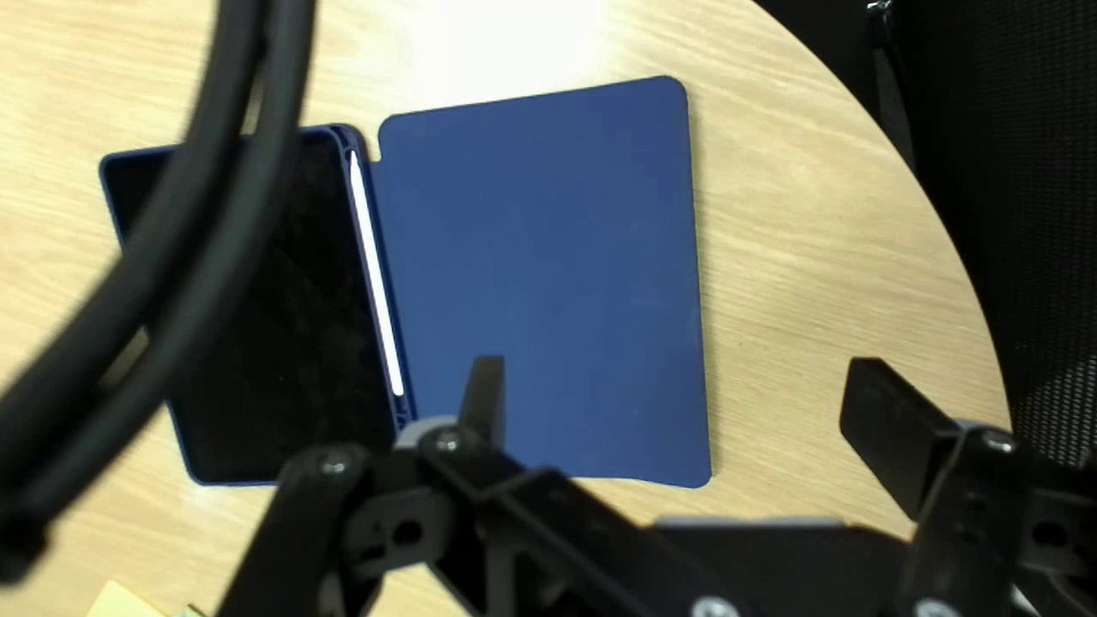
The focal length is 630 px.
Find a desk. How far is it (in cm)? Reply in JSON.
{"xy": [797, 256], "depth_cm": 38.0}
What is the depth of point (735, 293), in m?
0.40
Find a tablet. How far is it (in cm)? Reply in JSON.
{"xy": [290, 343], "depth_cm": 44.7}
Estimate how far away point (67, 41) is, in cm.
41.1
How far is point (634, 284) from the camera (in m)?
0.39
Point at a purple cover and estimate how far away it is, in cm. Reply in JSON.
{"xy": [541, 282], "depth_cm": 39.6}
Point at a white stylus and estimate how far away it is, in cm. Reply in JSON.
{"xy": [374, 273], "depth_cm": 40.3}
